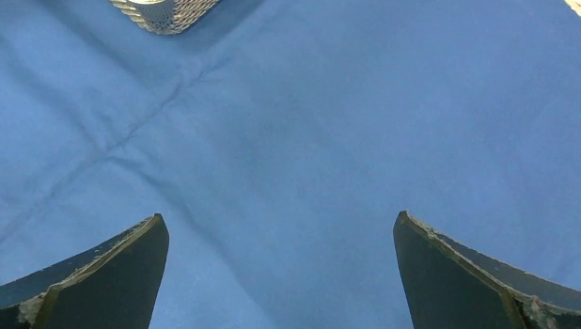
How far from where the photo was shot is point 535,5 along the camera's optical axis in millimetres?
393

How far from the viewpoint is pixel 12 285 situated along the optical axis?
0.269ft

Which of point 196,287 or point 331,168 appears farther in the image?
point 331,168

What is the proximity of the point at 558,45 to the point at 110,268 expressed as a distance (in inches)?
17.11

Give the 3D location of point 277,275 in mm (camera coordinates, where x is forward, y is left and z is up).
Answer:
(307, 10, -85)

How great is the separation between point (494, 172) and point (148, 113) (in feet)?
0.959

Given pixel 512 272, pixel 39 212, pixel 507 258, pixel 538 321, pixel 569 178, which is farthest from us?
pixel 569 178

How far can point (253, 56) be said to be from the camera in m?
0.344

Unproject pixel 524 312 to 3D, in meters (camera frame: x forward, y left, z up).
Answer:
(0.070, -0.040, -0.026)

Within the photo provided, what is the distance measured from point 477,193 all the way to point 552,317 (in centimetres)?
30.4

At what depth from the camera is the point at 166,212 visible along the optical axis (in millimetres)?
307

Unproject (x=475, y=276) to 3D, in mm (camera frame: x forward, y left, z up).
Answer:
(88, -40, -24)

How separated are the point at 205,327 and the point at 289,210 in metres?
0.107

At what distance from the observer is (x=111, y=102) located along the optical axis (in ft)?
1.051

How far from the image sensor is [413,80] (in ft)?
1.177

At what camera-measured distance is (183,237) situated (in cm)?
30.4

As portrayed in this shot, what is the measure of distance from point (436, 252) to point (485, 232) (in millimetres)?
260

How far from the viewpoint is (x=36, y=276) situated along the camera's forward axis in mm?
86

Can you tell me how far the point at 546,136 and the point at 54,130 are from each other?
0.413 meters

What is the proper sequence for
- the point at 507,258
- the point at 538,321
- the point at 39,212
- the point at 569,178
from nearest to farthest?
the point at 538,321
the point at 39,212
the point at 507,258
the point at 569,178

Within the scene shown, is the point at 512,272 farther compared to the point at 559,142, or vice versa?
the point at 559,142

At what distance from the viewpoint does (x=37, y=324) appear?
0.069 meters

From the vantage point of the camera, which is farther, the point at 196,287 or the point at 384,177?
the point at 384,177
